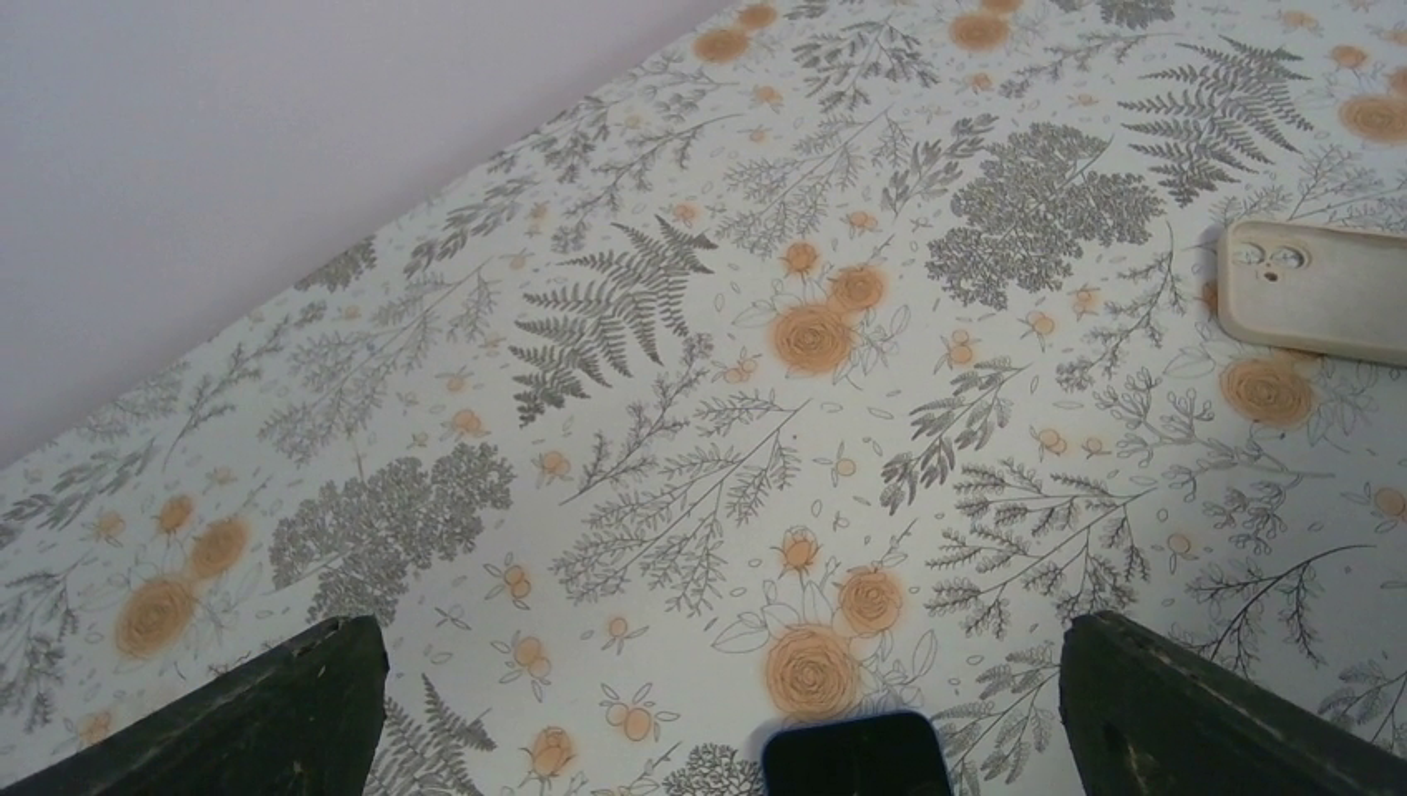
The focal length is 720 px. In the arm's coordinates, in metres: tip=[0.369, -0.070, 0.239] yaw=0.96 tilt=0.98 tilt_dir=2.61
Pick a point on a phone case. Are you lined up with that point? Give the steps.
Phone case: at (1311, 281)
Going straight down, the gripper lands at: (786, 767)
Error right in the image: about 0.284 m
Error up in the image: about 0.222 m
Image right, in the arm's axes = (cos(yaw), sin(yaw)) = (cos(0.96), sin(0.96)) = (0.574, 0.819)
Image up, in the arm's axes = (-sin(yaw), cos(yaw)) = (-0.819, 0.574)
Move = error right * image right + error up * image up = 0.284 * (0.574, 0.819) + 0.222 * (-0.819, 0.574) = (-0.019, 0.360) m
Target = tip + move = (0.369, -0.070) + (-0.019, 0.360) = (0.350, 0.290) m
Distance to move = sqrt((-0.019)^2 + 0.360^2) = 0.361 m
Lined up (within 0.02 m)? 0.361 >= 0.02, so no
